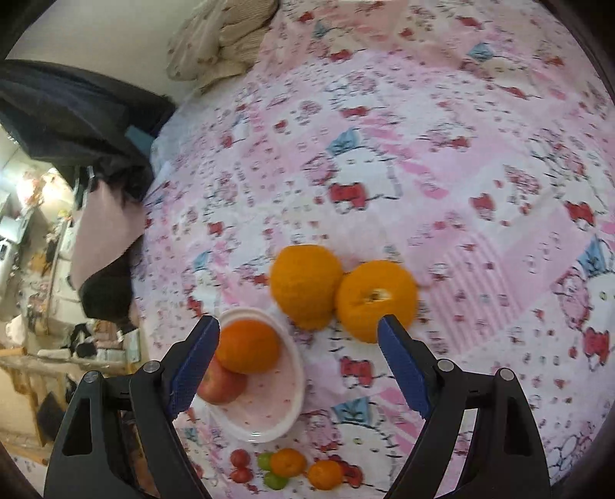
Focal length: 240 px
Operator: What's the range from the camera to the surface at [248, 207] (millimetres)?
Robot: 401 millimetres
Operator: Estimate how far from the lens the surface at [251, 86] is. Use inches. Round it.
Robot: 22 inches
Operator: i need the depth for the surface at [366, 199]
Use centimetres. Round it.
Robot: 27 centimetres
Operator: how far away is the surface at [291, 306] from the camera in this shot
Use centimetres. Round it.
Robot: 24 centimetres
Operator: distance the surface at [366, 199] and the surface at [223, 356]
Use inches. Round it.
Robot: 10 inches
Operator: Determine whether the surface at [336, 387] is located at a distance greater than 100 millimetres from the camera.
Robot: Yes
